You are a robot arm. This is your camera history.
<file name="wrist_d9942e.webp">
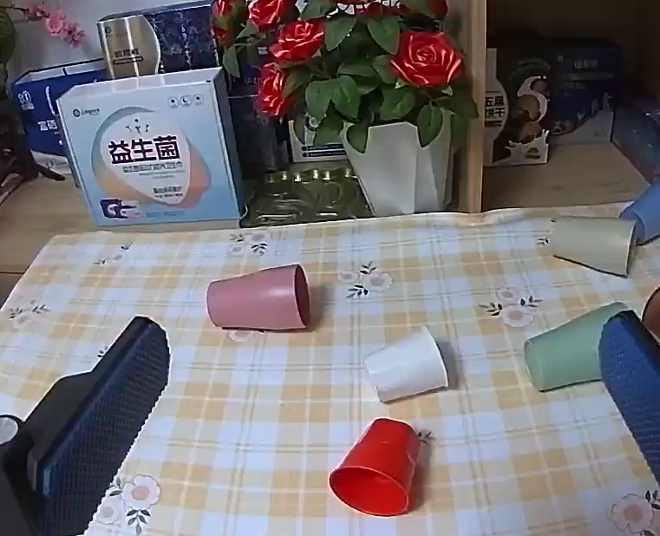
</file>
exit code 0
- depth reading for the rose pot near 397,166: 699 mm
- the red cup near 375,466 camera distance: 389 mm
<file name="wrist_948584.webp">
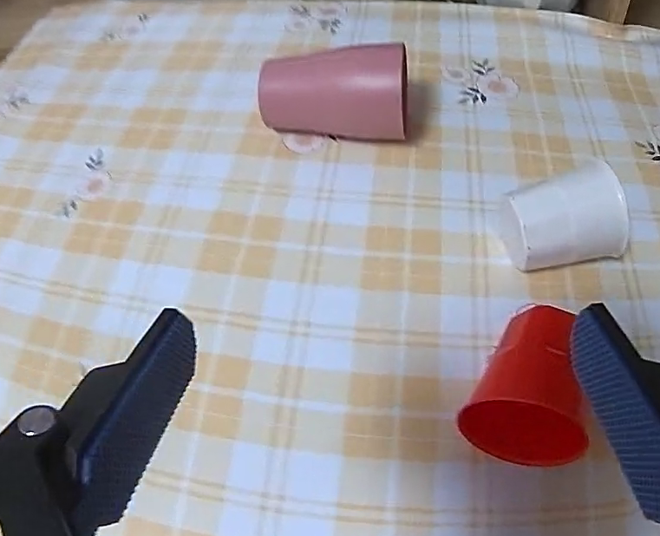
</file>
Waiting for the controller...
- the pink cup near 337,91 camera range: 352 mm
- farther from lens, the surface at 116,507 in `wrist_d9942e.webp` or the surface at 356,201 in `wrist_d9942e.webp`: the surface at 356,201 in `wrist_d9942e.webp`
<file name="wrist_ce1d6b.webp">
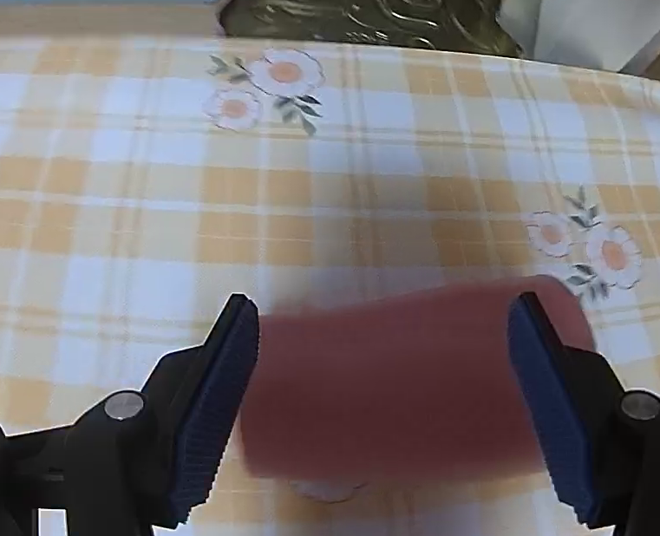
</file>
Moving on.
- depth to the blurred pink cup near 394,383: 147 mm
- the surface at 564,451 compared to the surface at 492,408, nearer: the surface at 564,451
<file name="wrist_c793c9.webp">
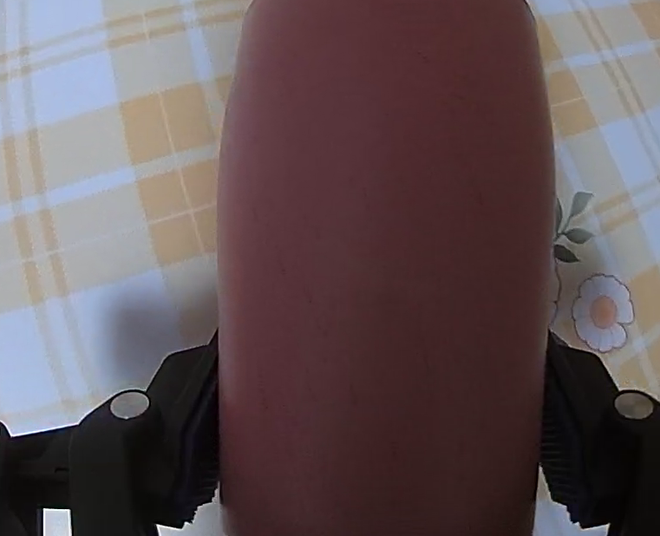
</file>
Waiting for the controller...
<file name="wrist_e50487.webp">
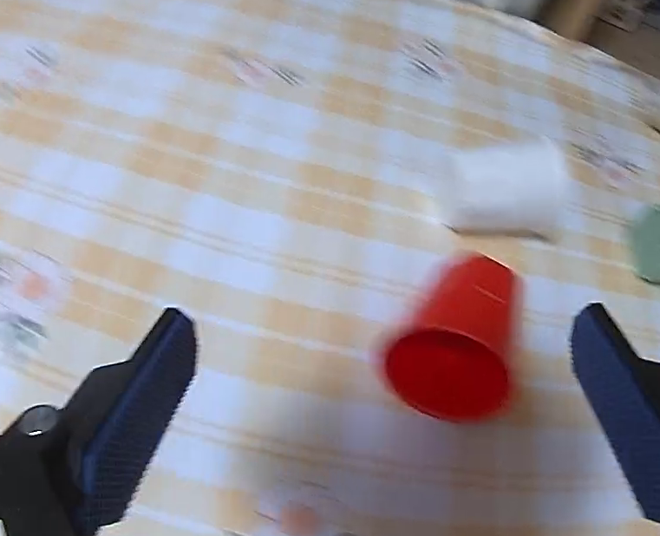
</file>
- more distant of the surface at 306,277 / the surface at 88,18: the surface at 88,18
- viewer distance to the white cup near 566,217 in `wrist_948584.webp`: 286 mm
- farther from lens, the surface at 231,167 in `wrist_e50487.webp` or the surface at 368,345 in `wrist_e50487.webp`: the surface at 231,167 in `wrist_e50487.webp`
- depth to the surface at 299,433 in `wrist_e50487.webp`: 244 mm
